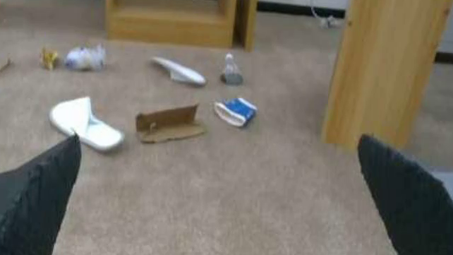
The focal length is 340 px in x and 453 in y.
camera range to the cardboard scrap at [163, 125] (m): 1.02
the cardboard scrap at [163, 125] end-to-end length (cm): 20
